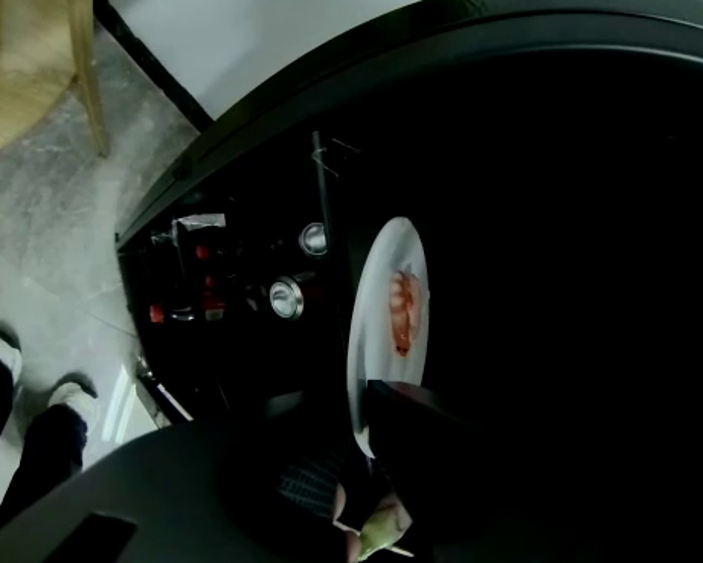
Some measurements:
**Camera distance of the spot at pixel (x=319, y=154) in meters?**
The range from the camera to the spot at pixel (x=319, y=154) is 0.090 m.

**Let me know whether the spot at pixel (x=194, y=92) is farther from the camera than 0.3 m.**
yes

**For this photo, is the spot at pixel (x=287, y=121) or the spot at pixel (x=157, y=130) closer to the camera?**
When the spot at pixel (x=287, y=121) and the spot at pixel (x=157, y=130) are compared by distance to the camera, the closer is the spot at pixel (x=287, y=121).

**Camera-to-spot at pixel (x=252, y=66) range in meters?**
The spot at pixel (x=252, y=66) sits 0.387 m from the camera.

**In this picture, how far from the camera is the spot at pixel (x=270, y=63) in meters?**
Relative to the camera, the spot at pixel (x=270, y=63) sits at a depth of 0.379 m.

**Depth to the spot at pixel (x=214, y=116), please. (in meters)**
The scene depth at the spot at pixel (x=214, y=116) is 0.518 m.

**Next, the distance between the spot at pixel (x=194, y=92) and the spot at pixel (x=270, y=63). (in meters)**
The spot at pixel (x=194, y=92) and the spot at pixel (x=270, y=63) sit about 0.268 m from each other.

